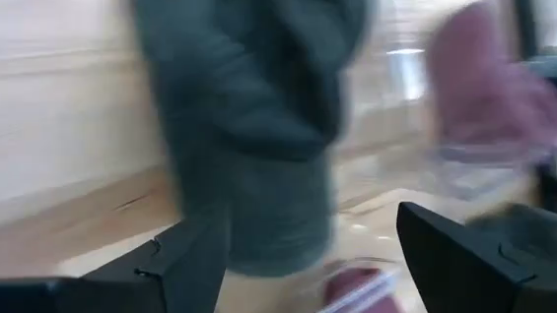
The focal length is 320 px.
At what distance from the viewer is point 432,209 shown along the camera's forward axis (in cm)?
38.1

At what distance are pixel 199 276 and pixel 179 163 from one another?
114mm

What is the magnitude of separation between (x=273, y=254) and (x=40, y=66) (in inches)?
7.27

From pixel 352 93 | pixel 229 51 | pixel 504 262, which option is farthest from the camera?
pixel 352 93

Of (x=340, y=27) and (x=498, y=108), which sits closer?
(x=340, y=27)

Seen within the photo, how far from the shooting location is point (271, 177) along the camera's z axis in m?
0.194

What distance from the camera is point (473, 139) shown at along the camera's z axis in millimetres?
356

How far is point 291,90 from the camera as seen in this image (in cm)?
18.4

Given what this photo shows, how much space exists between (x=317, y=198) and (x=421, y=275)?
140 mm

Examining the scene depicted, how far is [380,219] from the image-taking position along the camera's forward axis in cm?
33.1

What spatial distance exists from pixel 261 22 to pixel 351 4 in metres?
0.057

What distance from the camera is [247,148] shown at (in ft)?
0.597

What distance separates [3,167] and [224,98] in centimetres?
13.4

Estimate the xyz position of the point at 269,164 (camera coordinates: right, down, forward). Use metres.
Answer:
(-0.005, 0.005, 0.191)

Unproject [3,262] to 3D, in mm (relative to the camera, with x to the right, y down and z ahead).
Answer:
(-157, 60, 187)

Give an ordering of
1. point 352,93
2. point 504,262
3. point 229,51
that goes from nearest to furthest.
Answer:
point 504,262 < point 229,51 < point 352,93

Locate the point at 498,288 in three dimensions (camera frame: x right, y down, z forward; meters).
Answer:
(0.043, 0.026, 0.060)

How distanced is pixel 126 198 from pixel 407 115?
294 mm

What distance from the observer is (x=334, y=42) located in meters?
0.186

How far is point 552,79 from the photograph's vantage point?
18.08 inches

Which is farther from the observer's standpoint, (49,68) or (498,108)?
(498,108)

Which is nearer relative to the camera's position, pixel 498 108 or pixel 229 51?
pixel 229 51

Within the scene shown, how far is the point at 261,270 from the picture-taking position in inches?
8.40
